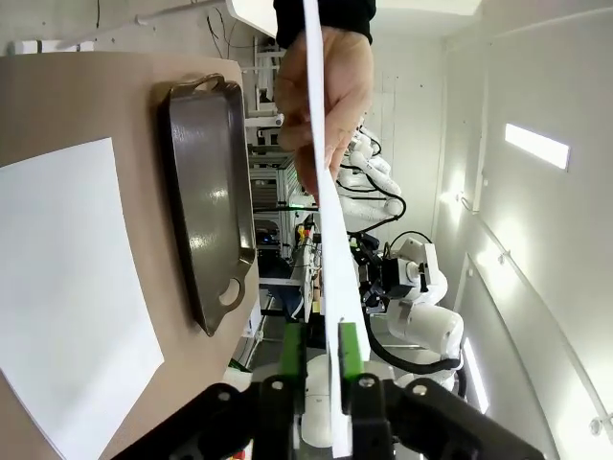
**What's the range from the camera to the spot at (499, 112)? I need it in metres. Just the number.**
2.95

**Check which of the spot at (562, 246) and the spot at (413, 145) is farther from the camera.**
spot at (413, 145)

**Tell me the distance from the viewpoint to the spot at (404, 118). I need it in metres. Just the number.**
4.65

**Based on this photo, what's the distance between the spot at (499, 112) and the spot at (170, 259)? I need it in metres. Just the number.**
3.51

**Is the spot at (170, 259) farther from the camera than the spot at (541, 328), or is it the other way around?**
spot at (541, 328)

